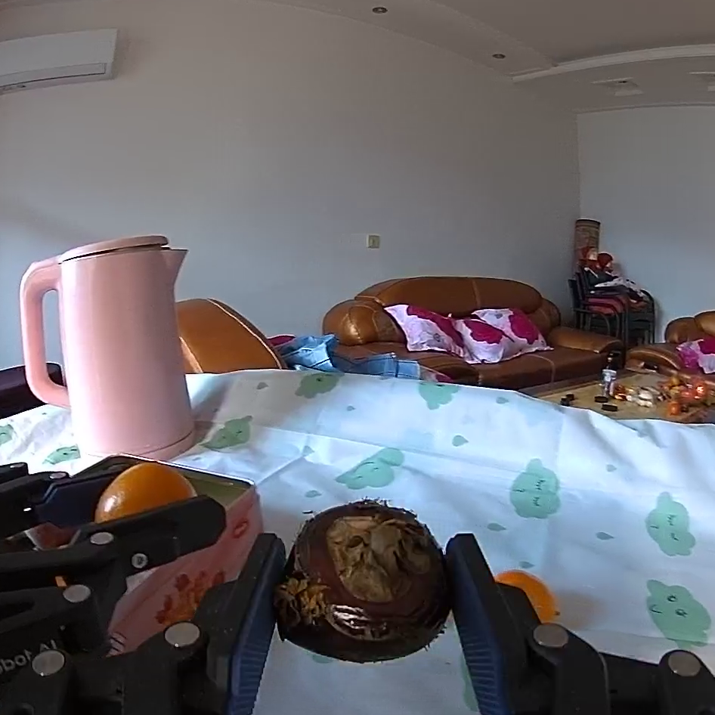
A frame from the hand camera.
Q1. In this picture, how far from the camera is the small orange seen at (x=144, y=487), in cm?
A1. 14.9 centimetres.

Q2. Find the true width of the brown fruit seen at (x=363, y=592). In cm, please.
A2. 4.1 centimetres.

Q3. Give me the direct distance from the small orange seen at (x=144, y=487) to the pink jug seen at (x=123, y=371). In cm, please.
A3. 31.5 centimetres.

